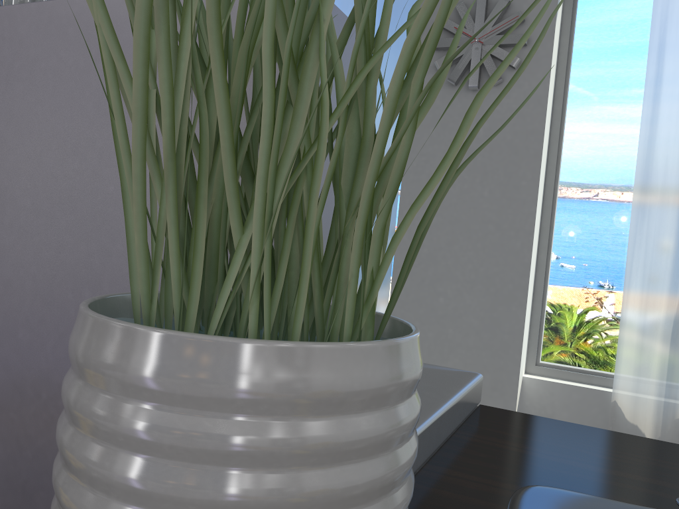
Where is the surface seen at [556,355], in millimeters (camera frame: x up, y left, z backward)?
(-560, -1202, -3254)

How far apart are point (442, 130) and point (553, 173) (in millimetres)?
656

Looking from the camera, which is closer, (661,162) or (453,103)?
(661,162)

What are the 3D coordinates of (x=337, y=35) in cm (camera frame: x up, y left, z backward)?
(16, 0, -42)

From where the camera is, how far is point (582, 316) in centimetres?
320

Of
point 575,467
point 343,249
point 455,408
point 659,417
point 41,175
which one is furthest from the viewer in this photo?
point 659,417

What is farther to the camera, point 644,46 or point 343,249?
point 644,46

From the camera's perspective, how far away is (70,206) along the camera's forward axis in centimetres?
45

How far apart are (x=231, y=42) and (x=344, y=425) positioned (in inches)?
6.5

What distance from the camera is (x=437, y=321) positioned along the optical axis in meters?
3.25

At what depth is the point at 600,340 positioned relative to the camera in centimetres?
317

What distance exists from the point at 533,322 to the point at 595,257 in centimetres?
48

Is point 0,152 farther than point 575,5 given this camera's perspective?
No

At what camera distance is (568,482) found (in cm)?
76

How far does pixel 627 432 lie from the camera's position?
2921mm

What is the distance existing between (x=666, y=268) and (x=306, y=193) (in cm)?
307

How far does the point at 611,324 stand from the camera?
3145 mm

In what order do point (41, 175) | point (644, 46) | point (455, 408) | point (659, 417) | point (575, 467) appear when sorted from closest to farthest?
point (41, 175) < point (575, 467) < point (455, 408) < point (659, 417) < point (644, 46)

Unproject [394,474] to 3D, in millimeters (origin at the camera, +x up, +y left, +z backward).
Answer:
(-80, -20, -214)

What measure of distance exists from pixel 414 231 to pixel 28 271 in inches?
116

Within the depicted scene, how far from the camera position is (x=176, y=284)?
0.71 ft

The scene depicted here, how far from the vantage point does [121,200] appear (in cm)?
42

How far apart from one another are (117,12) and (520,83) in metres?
2.98
